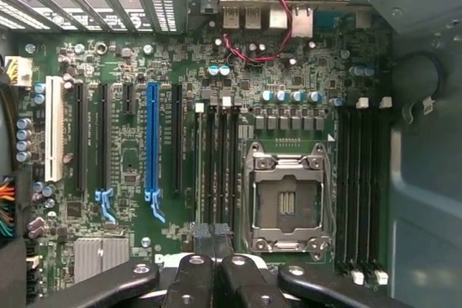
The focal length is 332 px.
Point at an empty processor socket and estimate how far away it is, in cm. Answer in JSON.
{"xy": [286, 199], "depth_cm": 28.5}
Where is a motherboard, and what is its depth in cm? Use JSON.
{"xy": [179, 73], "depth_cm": 28.4}
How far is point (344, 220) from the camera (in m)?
0.29
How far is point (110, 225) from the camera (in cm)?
28.2
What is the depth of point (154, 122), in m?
0.28
